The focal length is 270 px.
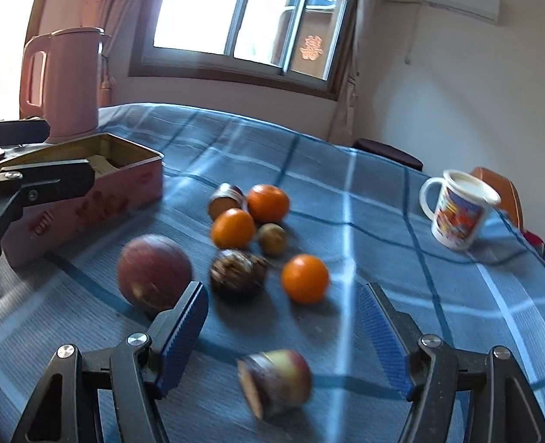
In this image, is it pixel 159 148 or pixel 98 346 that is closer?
pixel 98 346

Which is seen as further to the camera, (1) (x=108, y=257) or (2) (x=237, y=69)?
(2) (x=237, y=69)

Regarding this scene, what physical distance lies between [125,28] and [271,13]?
1.025 metres

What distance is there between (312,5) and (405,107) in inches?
48.49

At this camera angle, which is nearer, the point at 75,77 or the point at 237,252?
the point at 237,252

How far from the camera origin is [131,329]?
14.0cm

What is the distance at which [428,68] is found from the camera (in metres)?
1.787

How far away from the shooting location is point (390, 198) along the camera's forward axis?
39.9cm

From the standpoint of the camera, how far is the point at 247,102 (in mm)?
1561

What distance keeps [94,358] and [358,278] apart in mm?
207

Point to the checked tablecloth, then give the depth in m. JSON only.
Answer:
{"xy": [409, 221], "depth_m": 0.372}

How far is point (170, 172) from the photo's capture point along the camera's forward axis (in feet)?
1.133

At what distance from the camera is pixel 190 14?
1.058 meters

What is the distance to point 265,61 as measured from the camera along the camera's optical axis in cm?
160.9

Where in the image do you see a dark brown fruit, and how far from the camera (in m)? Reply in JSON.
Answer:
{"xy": [235, 273], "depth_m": 0.177}

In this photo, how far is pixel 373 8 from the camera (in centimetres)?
163.7

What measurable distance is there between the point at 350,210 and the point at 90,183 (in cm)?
30.8

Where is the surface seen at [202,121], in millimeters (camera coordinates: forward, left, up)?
(463, 134, 187)

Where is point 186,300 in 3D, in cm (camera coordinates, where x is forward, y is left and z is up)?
(9.7, 3.4, -3.1)
